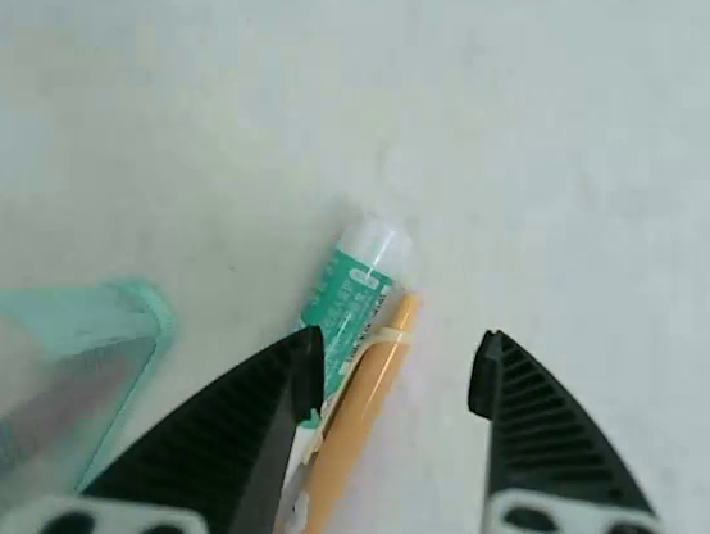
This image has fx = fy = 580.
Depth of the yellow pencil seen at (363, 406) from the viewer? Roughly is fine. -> 170 mm
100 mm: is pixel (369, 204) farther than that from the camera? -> yes
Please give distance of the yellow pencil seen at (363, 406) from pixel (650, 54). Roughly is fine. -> 137 mm
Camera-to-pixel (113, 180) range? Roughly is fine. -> 191 mm
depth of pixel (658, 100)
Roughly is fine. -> 175 mm
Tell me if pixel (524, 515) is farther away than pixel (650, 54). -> no
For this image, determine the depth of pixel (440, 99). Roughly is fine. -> 181 mm
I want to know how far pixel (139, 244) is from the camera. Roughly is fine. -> 190 mm
